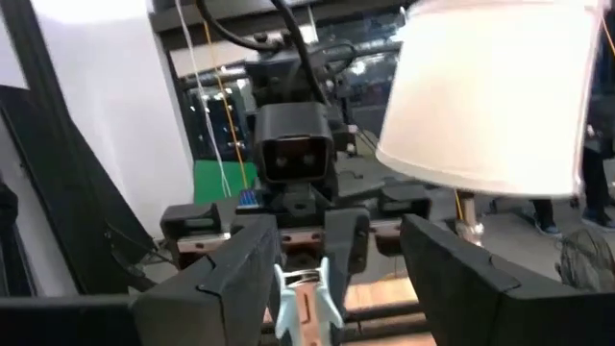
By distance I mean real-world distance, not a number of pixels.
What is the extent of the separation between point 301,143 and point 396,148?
9.87 inches

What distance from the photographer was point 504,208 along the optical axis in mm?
2988

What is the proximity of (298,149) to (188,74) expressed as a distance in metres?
3.717

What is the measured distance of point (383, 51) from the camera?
3.668m

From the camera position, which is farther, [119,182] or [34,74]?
[119,182]

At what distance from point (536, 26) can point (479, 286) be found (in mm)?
374

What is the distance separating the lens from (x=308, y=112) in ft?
0.688

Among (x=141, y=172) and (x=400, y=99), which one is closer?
(x=400, y=99)

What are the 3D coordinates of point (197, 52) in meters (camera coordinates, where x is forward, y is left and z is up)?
(3.434, 1.292, 1.347)

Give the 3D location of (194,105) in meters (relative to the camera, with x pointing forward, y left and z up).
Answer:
(3.533, 1.359, 0.779)

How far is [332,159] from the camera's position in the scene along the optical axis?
21.3 centimetres

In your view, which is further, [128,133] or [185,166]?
[185,166]

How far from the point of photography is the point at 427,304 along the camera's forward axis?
87 mm

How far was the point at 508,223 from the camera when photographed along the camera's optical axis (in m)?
2.677

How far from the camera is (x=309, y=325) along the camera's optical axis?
15.2cm

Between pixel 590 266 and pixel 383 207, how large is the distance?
162.8 cm

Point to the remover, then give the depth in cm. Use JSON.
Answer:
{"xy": [305, 297], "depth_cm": 14.7}

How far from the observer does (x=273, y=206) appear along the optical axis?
22.2cm
